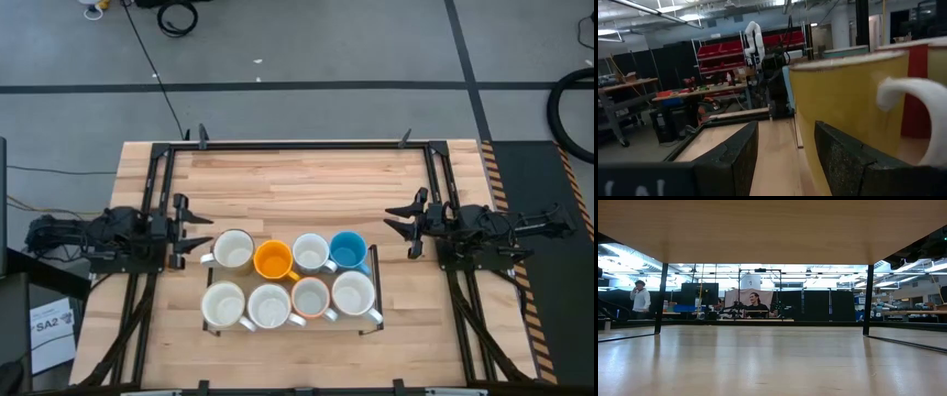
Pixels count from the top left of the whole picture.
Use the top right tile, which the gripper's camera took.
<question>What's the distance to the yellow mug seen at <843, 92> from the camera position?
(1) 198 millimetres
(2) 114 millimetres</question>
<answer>2</answer>
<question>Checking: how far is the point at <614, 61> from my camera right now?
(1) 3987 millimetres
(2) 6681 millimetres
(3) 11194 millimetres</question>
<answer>1</answer>
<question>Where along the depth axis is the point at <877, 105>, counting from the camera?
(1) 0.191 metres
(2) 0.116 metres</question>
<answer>2</answer>
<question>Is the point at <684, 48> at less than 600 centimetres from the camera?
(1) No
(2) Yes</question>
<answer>2</answer>
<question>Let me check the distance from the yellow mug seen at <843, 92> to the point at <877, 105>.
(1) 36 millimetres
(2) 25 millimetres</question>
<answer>2</answer>
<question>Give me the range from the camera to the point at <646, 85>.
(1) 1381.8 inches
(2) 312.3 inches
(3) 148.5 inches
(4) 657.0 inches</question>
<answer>3</answer>
